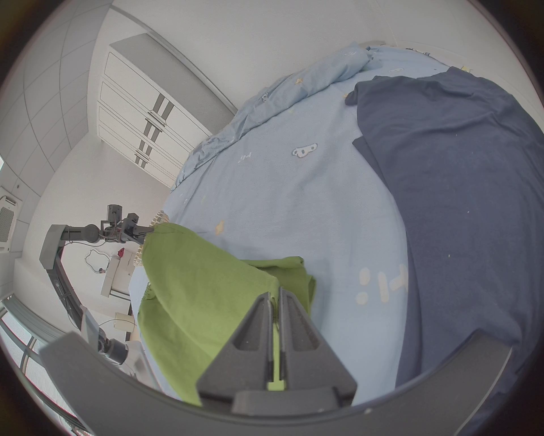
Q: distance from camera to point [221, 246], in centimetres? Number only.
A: 27.1
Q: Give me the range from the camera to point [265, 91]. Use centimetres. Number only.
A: 55.6
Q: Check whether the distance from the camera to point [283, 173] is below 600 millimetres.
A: Yes.
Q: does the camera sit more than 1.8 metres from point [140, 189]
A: Yes.
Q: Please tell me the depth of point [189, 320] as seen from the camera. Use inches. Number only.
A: 6.3
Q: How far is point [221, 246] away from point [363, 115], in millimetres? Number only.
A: 358
